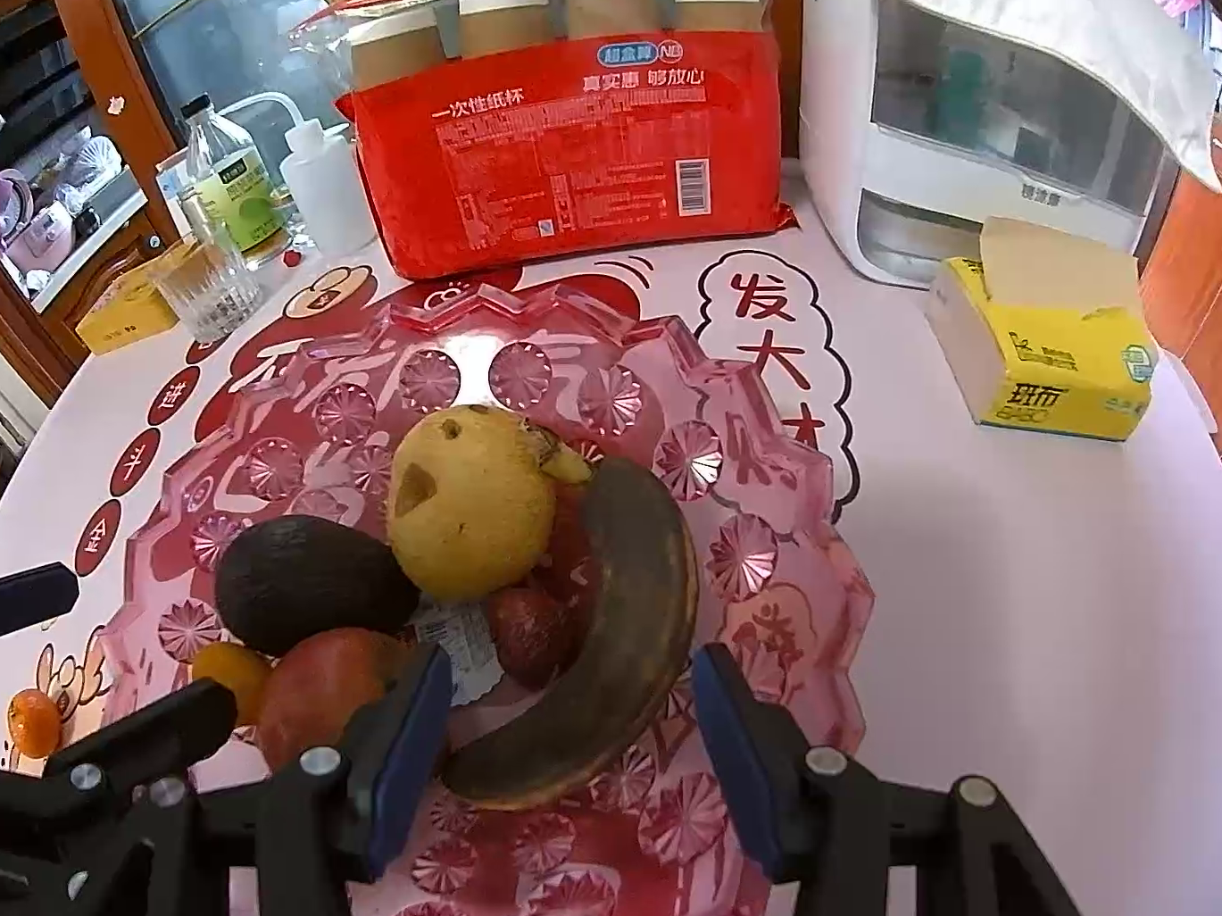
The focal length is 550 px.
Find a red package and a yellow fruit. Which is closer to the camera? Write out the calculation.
Red package: at (645, 137), depth ≈ 27.7 cm
Yellow fruit: at (471, 491), depth ≈ 17.7 cm
Comparison: 17.7 < 27.7
Closer: yellow fruit
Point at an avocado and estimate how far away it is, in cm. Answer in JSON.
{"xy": [298, 576], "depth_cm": 17.4}
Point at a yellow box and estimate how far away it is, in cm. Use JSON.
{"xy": [129, 310], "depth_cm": 40.5}
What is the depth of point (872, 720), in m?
0.17
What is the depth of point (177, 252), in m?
0.44
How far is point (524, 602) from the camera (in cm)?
18.8
